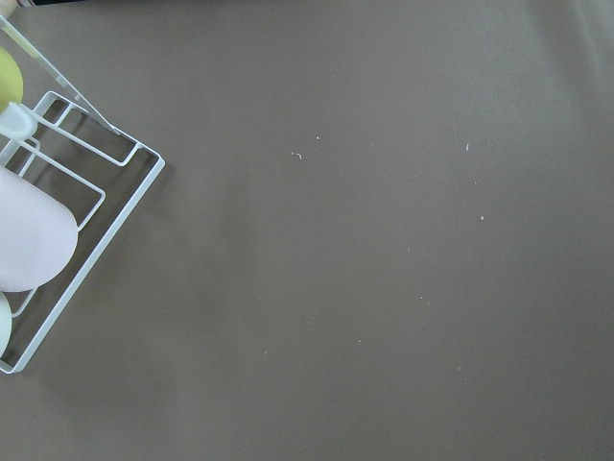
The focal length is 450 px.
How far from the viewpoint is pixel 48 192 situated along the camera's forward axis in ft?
1.35

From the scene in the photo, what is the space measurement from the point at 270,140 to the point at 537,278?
0.28m

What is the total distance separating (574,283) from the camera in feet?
1.34

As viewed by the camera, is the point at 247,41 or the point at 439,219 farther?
the point at 247,41

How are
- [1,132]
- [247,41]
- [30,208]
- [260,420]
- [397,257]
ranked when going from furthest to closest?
[247,41]
[397,257]
[260,420]
[30,208]
[1,132]

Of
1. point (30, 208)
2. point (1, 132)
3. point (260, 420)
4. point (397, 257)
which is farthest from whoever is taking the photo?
point (397, 257)

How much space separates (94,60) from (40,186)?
0.14 metres

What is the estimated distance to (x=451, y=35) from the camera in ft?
1.49

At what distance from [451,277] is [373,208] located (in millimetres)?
94

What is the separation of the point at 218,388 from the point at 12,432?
0.17 meters

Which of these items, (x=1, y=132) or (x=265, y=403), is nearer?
(x=1, y=132)

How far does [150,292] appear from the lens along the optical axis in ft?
1.31

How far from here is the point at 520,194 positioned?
424mm

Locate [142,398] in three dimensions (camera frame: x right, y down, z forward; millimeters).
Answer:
(-141, 141, 381)

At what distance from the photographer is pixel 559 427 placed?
0.38 m

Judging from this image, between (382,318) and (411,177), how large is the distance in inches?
5.33

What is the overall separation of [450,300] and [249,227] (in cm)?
19.4

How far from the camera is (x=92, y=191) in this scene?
41.1cm

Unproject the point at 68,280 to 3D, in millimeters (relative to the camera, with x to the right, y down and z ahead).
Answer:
(-212, 42, 397)

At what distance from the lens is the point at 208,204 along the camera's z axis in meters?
0.41

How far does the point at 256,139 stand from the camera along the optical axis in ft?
1.40

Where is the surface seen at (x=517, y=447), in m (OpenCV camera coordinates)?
(0.180, 0.183, 0.381)
